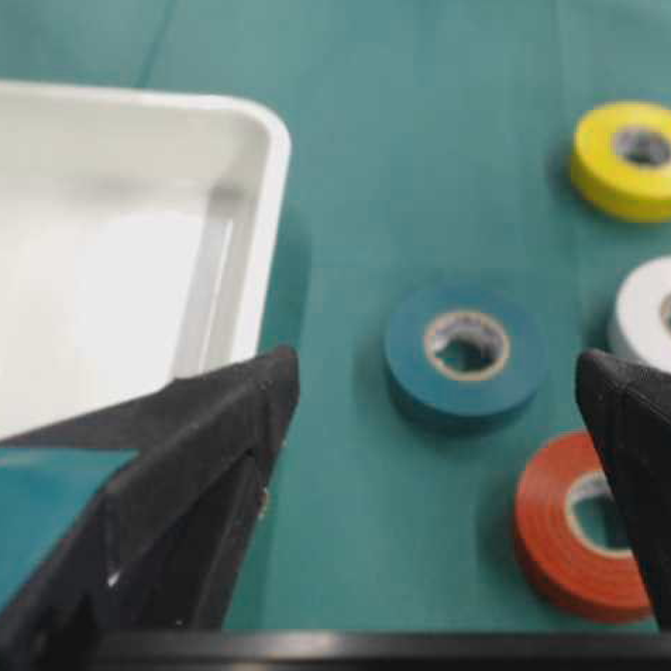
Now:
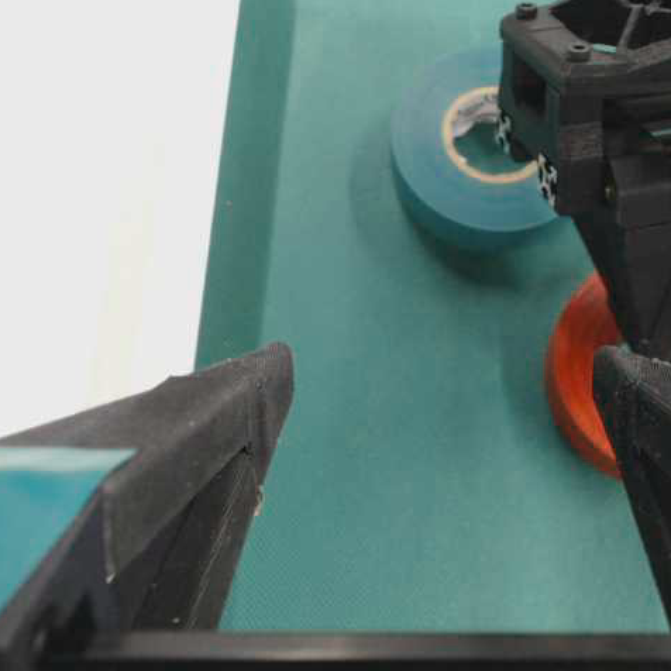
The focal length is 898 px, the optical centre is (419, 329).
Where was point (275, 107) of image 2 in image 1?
[295, 328]
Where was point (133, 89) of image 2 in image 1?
[186, 313]
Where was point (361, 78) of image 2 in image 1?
[361, 308]
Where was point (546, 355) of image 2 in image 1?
[507, 511]
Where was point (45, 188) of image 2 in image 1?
[114, 381]
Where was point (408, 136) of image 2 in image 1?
[397, 345]
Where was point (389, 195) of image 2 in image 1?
[382, 391]
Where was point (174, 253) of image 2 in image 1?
hidden
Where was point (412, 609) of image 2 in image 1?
out of view
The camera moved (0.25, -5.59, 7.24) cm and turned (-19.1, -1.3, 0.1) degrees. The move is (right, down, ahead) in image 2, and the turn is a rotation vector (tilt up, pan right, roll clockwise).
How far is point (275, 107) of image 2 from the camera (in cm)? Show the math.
In image 1: (295, 328)
Lens distortion: small
With the camera's turn undone = (295, 328) rotated by (19.1, 1.3, -0.1) degrees = (309, 18)
Shift in y = 18 − 107 = -89 px
Pixels from centre = 18 − 329 = -311 px
Depth = (focal length × move down − pixels from centre × move ahead) / shift = (898 × (-5.59) − (-311) × 7.24) / (-89) = (-5019.82 − (-2251.64)) / (-89) = -2768.18 / (-89) = 31.1 cm
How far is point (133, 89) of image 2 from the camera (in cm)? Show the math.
In image 1: (186, 313)
Lens distortion: small
With the camera's turn undone = (186, 313) rotated by (19.1, 1.3, -0.1) degrees = (193, 1)
Shift in y = 1 − 89 = -88 px
Pixels from centre = 1 − 329 = -328 px
Depth = (focal length × move down − pixels from centre × move ahead) / shift = (898 × (-5.59) − (-328) × 7.24) / (-88) = (-5019.82 − (-2374.72)) / (-88) = -2645.1 / (-88) = 30.1 cm
